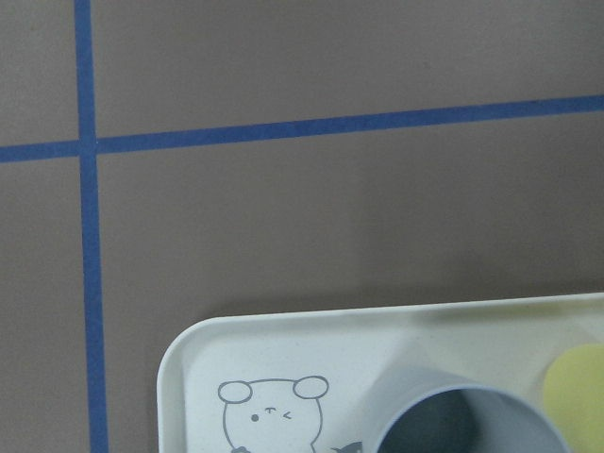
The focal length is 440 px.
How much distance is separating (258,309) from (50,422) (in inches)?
5.10

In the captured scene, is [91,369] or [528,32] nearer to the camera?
[91,369]

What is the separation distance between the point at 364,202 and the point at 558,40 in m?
0.156

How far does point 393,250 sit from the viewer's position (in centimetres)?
25.1

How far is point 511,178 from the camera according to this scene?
255 millimetres

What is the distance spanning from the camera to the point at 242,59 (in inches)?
10.42

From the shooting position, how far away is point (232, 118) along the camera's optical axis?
261 millimetres

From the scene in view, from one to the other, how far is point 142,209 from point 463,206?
186mm

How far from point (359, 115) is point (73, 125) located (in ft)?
0.558

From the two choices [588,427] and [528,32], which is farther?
[528,32]

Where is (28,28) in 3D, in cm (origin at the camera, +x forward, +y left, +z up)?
(26.8, 16.8, 12.3)

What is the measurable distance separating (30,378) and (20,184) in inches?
4.38

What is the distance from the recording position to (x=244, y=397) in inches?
9.43

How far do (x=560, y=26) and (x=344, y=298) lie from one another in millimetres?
211

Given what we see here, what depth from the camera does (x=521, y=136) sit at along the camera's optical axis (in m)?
0.258

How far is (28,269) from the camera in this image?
9.87 inches

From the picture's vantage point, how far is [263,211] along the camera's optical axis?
25.4 centimetres

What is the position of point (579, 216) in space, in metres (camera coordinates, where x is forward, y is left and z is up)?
(0.253, -0.160, 0.007)

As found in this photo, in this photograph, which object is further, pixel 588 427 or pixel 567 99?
pixel 567 99

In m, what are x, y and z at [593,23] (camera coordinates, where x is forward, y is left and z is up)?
(0.267, -0.178, 0.126)

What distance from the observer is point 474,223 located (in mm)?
253
